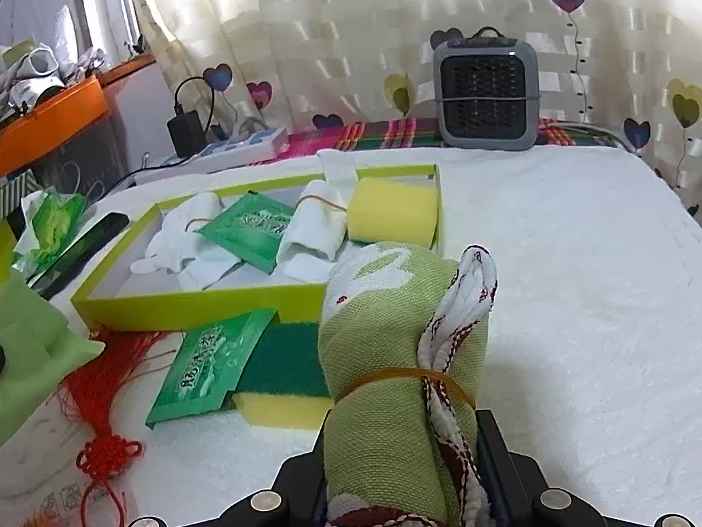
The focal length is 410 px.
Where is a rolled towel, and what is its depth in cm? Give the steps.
Position in the image: (402, 352)
Endpoints: (323, 428), (476, 424)
Span in the image = sqrt((476 - 323)^2 + (428 - 424)^2) = 153 px
True span: about 3.8 cm
Depth = focal length * true span / span in the image = 410 * 3.8 / 153 = 10.2 cm
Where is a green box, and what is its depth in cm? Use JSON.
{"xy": [194, 308], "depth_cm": 23.2}
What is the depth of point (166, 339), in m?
0.25
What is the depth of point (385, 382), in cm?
9.7
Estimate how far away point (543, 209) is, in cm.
31.4
